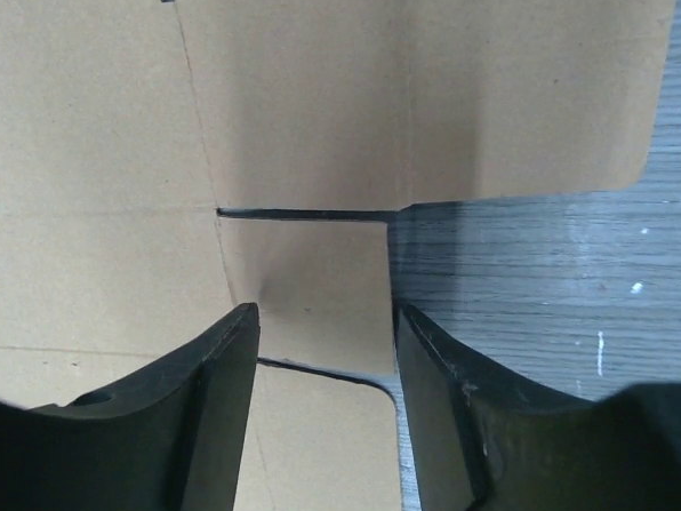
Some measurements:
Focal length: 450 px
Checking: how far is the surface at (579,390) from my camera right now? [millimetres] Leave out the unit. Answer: 151
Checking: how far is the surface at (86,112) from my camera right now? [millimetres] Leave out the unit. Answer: 144
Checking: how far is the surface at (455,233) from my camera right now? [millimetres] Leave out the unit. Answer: 137
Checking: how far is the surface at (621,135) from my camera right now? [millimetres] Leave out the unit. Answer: 117
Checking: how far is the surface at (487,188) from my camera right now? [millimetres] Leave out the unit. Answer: 129
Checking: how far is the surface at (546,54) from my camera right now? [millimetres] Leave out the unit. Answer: 113
